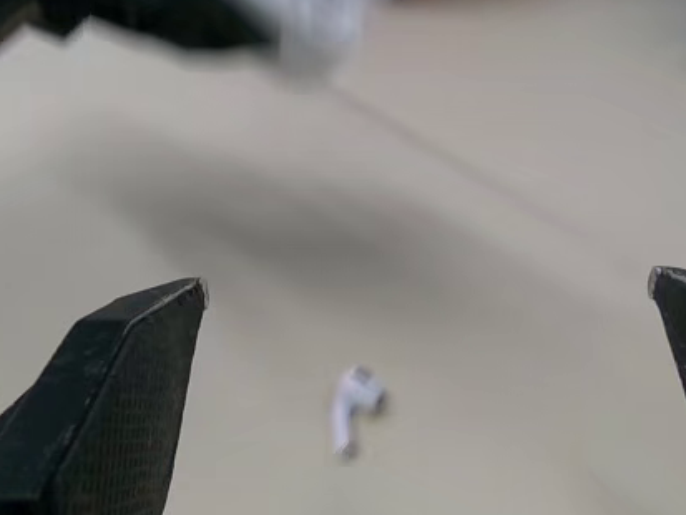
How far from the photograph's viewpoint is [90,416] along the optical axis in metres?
0.065

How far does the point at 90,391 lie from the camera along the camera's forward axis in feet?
0.219

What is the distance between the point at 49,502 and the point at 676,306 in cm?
8.4

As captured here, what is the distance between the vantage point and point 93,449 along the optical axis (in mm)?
65

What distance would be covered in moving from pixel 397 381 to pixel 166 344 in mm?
175

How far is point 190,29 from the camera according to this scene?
7.64 inches

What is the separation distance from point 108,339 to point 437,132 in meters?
0.311

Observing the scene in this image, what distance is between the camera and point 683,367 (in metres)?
0.092

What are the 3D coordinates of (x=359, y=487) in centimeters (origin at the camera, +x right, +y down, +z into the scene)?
(0.6, 7.8, 22.4)

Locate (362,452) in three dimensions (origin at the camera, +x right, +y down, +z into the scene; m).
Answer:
(0.007, 0.069, 0.234)

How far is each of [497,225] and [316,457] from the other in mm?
142

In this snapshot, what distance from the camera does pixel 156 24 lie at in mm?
196

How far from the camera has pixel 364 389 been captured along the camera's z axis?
252 mm

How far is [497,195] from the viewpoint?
1.066ft

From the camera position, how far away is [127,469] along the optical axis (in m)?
0.073

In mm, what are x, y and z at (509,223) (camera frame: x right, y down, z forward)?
(81, -16, 310)
